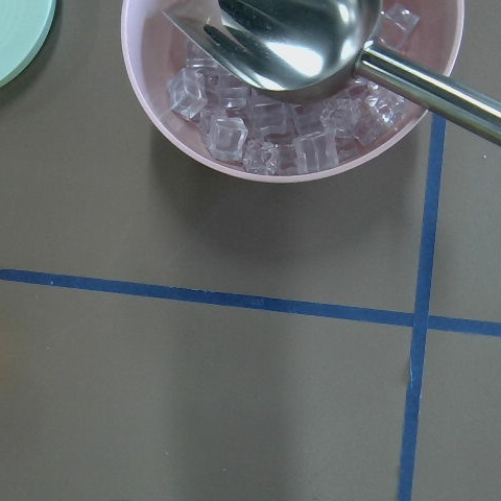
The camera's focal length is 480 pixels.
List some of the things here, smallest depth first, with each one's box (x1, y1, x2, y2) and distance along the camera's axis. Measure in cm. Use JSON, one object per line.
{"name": "clear ice cube", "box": [354, 111, 390, 146], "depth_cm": 30.9}
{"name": "clear ice cube", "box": [365, 87, 407, 126], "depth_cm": 30.9}
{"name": "clear ice cube", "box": [335, 129, 359, 163], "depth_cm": 31.3}
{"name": "clear ice cube", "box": [319, 98, 361, 135], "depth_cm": 31.4}
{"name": "clear ice cube", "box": [292, 129, 339, 173], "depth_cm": 31.6}
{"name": "clear ice cube", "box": [341, 77, 371, 100], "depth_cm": 31.6}
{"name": "clear ice cube", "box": [288, 101, 325, 136], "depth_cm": 31.9}
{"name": "clear ice cube", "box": [378, 3, 420, 51], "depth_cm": 32.0}
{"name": "clear ice cube", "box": [275, 143, 299, 175], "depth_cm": 32.2}
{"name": "clear ice cube", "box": [242, 139, 279, 175], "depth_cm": 32.2}
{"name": "clear ice cube", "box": [167, 68, 208, 120], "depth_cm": 32.7}
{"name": "clear ice cube", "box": [248, 92, 289, 138], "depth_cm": 32.8}
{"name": "pink bowl", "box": [121, 0, 464, 183], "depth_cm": 32.9}
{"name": "clear ice cube", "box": [207, 115, 248, 162], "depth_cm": 33.0}
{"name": "clear ice cube", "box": [198, 105, 224, 149], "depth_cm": 33.3}
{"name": "clear ice cube", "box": [213, 73, 252, 109], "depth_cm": 33.5}
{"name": "clear ice cube", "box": [186, 40, 218, 69], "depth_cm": 33.6}

